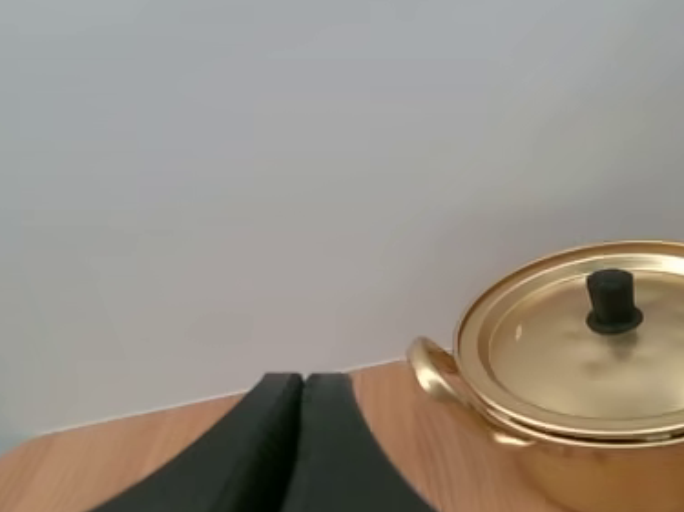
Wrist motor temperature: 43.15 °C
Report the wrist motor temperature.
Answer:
The wrist motor temperature is 43.15 °C.
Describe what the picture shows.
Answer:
A gold-colored metal pot with a lid and a black knob sits on a wooden surface in front of a plain pale wall, with dark gripper fingers at the bottom.
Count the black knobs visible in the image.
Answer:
One
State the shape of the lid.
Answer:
Round
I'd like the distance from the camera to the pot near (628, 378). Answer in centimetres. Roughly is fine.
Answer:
32
